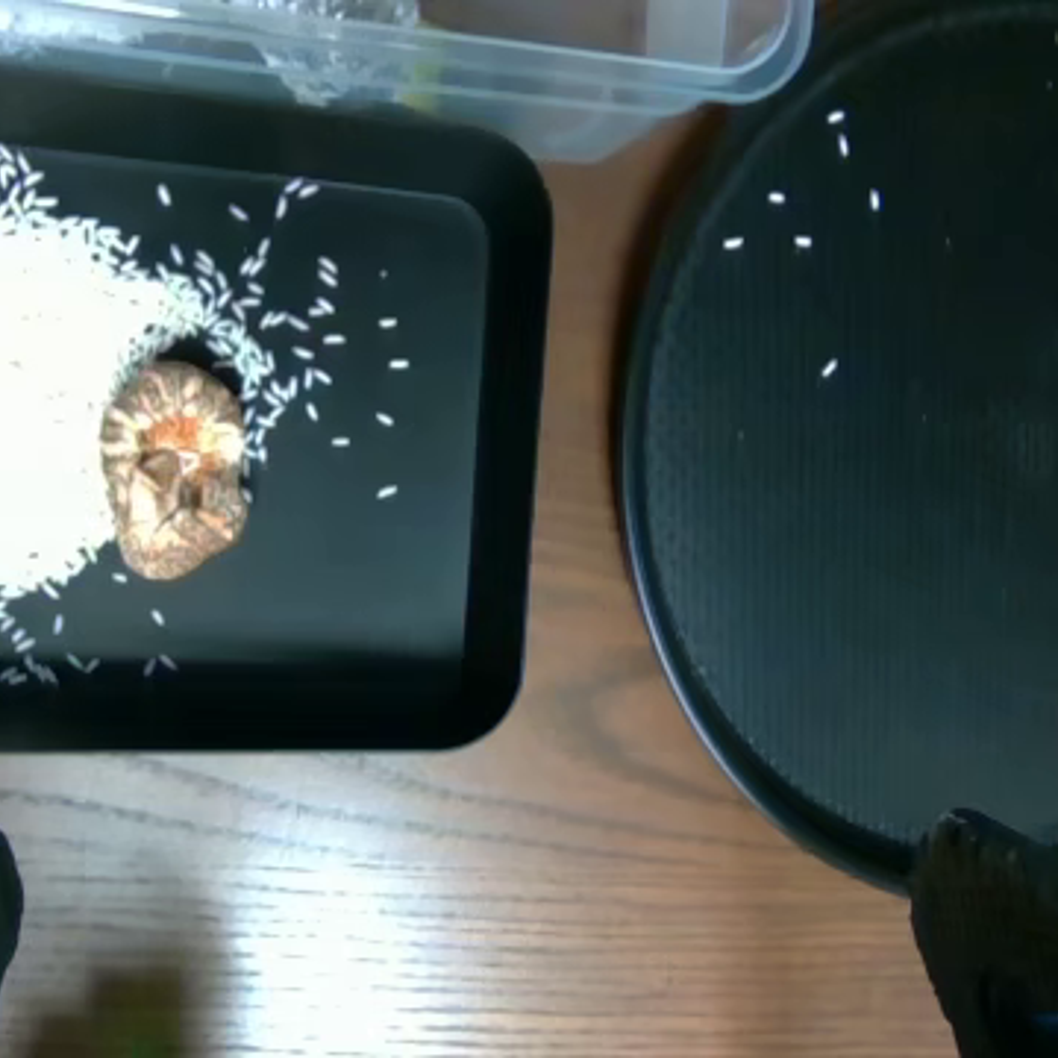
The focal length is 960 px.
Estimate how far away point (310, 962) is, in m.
0.331
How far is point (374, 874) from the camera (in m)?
0.333
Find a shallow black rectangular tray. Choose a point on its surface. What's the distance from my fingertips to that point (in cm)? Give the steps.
Where the fingertips would meet: at (460, 867), depth ≈ 9.5 cm
Shallow black rectangular tray: at (348, 630), depth ≈ 32.3 cm
Forward = object depth - fingertip depth = 32.3 - 9.5 = 22.8 cm
Right of the fingertips ≈ -4.0 cm
Down from the fingertips ≈ 0.0 cm
Straight-line distance = √(forward² + right² + down²) = √(22.8² + (-4.0)² + 0.0²) = 23.1 cm
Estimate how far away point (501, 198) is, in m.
0.306
